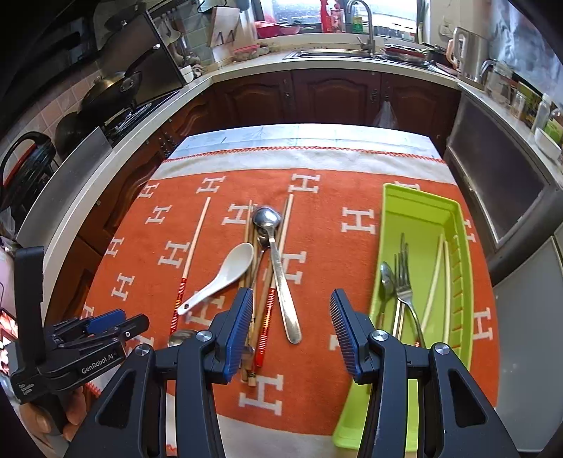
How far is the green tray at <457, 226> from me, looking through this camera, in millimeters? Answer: 225
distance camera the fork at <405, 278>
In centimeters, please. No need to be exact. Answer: 23
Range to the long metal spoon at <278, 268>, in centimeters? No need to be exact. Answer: 26
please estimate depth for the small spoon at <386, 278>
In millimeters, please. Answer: 224
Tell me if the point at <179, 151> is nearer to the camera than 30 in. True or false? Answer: true
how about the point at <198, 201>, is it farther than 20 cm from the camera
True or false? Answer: true
